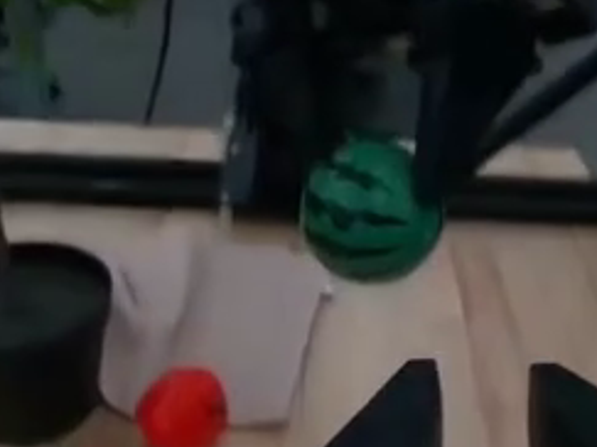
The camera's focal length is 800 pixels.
What's the minimum gripper opening that fits around the green striped toy watermelon near [372, 234]? Reply in plain English. Answer: Just about 5.0 centimeters.
Tell me the distance from the viewpoint to the green striped toy watermelon near [372, 234]. Reply in plain English. Answer: 32.4 centimeters from the camera.
How much is the distance from the green striped toy watermelon near [372, 234] to the dark pot near [6, 325]? Reply in plain English. Answer: ~29.7 centimeters
